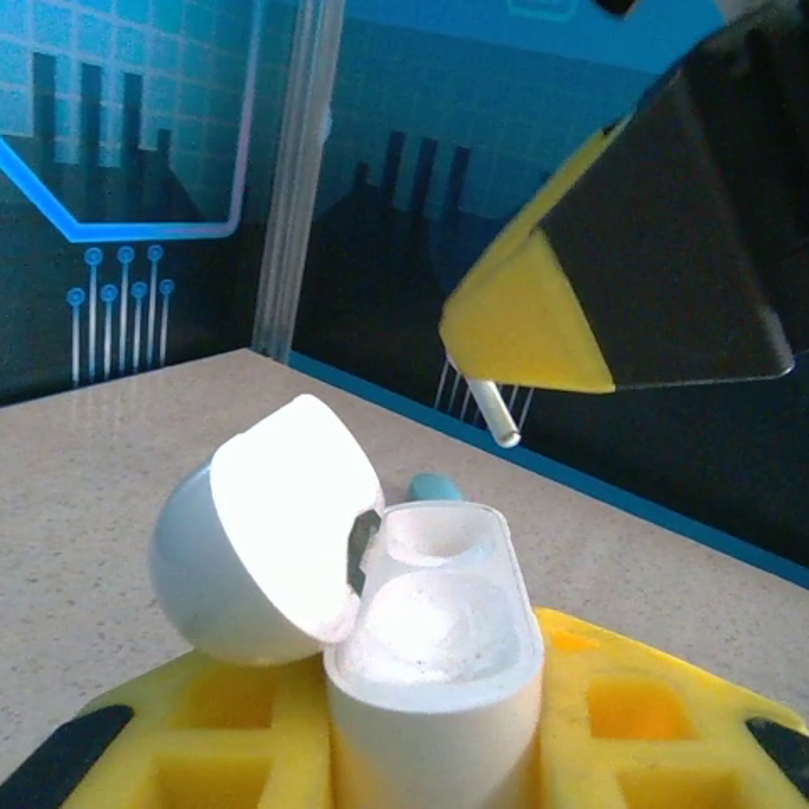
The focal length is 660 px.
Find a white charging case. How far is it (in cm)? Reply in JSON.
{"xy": [435, 675], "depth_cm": 5.8}
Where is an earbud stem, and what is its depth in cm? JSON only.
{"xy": [494, 412], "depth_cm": 15.4}
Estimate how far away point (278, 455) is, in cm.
7.4
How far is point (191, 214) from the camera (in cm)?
72.3
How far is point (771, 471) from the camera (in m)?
0.655
